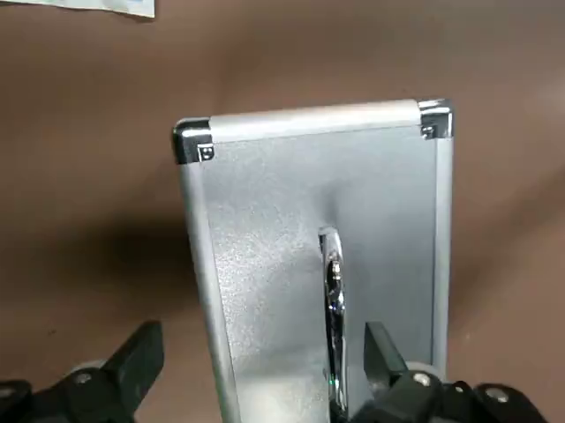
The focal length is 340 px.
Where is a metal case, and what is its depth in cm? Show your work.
Position in the image: (359, 169)
Edges: (197, 275), (448, 254)
Apparent size = sqrt((448 - 197)^2 + (275 - 254)^2) = 252 px
Physical size ≈ 15.3 cm
Depth = focal length * physical size / apparent size = 340 * 15.3 / 252 = 20.6 cm
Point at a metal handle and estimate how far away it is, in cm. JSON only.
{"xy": [330, 242], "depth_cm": 19.2}
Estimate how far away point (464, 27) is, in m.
0.33
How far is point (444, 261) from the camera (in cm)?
21.1
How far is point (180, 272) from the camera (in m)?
0.36
